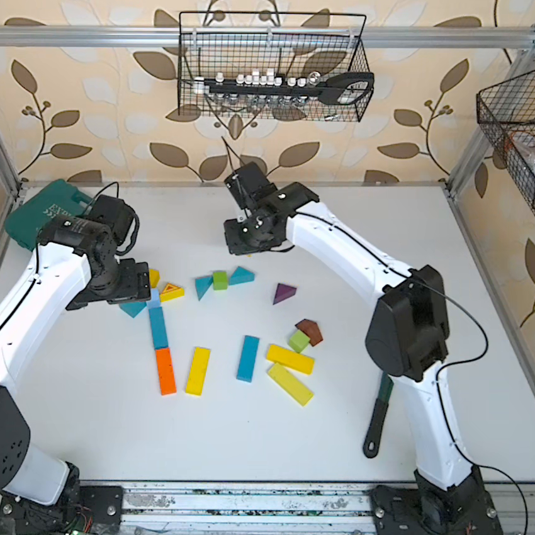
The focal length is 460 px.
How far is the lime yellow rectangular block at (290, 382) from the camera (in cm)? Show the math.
Opposite edges: (272, 364), (309, 401)
True span ≈ 9.5 cm
Span in pixels = √((309 - 272)² + (401 - 364)²) = 52 px
Depth = focal length × true span / span in pixels = 460 × 9.5 / 52 = 84.0 cm
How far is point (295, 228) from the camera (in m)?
0.67
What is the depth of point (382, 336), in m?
0.57
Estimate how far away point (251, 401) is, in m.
0.89
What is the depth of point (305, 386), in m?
0.89
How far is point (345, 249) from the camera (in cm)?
61.9
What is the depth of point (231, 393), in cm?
88.6
